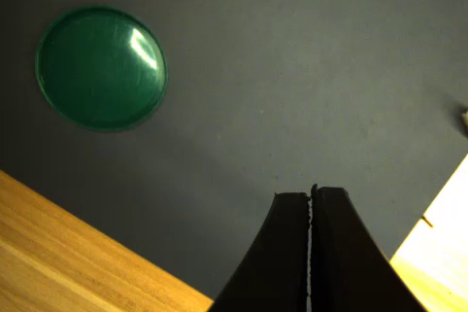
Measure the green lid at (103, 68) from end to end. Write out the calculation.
Actual size ≈ 7.4 cm
Edges: (36, 68), (166, 68)
Size in pixels = 166 - 36 = 130 px
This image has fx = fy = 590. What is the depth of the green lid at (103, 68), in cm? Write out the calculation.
Distance = focal length · actual size / size in pixels = 590 · 7.4 / 130 = 33.6 cm
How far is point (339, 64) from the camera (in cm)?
37.5
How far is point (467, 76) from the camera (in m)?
0.390
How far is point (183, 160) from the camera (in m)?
0.363
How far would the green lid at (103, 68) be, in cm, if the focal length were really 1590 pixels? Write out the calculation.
Distance = focal length · actual size / size in pixels = 1590 · 7.4 / 130 = 90.5 cm
